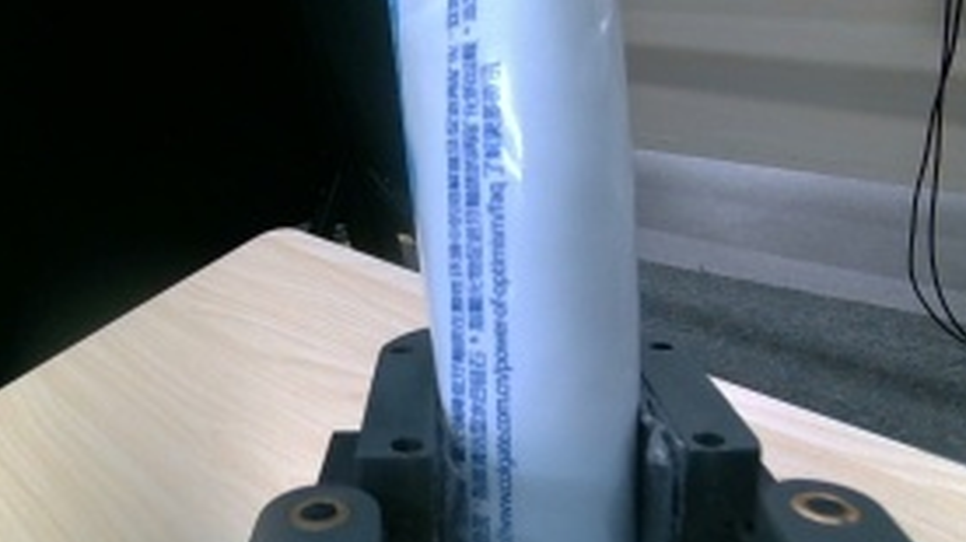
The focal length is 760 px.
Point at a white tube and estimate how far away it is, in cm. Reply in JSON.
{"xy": [505, 12], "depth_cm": 7.8}
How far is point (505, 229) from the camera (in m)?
0.082
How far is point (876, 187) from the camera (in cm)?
137.3
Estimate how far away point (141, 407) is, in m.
0.472
